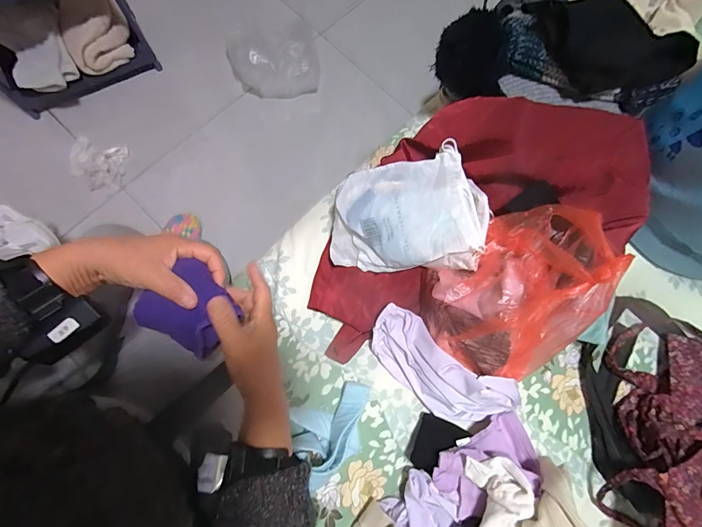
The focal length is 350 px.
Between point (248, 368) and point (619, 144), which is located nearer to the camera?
point (248, 368)

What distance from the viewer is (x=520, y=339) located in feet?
1.510

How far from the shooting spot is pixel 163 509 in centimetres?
24.4

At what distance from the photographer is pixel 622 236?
0.514 meters

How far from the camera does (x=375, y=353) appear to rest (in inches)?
20.56

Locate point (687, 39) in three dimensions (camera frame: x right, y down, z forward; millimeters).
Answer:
(415, -277, 437)

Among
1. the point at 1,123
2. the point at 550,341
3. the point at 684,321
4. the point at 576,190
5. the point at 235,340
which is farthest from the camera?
the point at 1,123

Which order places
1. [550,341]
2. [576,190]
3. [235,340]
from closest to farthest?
1. [235,340]
2. [550,341]
3. [576,190]

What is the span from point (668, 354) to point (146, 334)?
0.750m

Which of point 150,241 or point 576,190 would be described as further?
point 576,190

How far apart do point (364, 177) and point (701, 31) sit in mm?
639

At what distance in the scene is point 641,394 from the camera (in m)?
0.535

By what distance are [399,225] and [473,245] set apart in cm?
10.3

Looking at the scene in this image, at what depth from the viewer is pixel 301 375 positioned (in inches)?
20.80

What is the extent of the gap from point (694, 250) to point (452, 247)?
0.368 meters

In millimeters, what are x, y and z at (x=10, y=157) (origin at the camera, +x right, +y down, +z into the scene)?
(-993, -310, 1032)

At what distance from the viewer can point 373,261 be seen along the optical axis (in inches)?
20.68

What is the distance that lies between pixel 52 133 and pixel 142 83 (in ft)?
0.942

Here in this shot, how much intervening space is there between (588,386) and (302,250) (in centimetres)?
49.1

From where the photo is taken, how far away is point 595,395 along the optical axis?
0.541m

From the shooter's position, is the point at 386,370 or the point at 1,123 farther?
the point at 1,123

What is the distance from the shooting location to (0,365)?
31.5 centimetres

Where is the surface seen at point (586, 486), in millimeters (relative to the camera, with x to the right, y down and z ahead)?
(340, 323, 512)
